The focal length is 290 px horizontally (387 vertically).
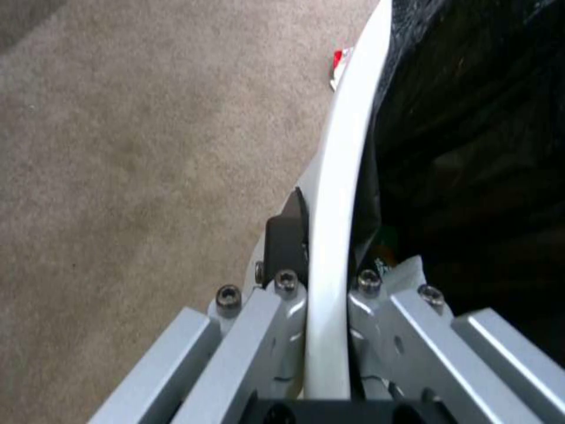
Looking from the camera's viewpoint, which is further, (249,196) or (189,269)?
(249,196)

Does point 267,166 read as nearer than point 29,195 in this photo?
No

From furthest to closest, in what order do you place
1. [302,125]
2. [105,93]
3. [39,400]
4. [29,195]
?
1. [302,125]
2. [105,93]
3. [29,195]
4. [39,400]

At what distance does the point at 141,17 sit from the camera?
0.564 meters

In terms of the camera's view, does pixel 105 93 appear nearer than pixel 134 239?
No

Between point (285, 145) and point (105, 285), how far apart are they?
0.333 metres

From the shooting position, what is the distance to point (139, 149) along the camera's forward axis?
0.456 m

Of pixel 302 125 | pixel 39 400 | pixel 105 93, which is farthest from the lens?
pixel 302 125

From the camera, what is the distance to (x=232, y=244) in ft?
1.448

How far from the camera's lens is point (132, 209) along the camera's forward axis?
0.419 m

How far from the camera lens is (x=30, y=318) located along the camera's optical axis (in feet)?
1.109

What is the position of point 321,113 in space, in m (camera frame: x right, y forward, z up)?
(0.083, 0.601, 0.151)

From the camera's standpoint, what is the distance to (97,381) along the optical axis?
13.16 inches

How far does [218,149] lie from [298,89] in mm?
214

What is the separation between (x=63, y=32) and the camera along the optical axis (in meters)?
0.499

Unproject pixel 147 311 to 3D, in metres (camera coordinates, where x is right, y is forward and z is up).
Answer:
(-0.175, 0.376, -0.099)

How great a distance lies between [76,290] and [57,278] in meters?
0.027

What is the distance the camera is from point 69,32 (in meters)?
0.503

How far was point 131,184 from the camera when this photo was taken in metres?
0.432

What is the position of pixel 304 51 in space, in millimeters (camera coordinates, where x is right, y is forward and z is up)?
(53, 661, 274)

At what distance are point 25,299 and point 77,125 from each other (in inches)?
8.03

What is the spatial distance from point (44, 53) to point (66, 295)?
32.2 cm

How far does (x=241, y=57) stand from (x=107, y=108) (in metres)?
0.264
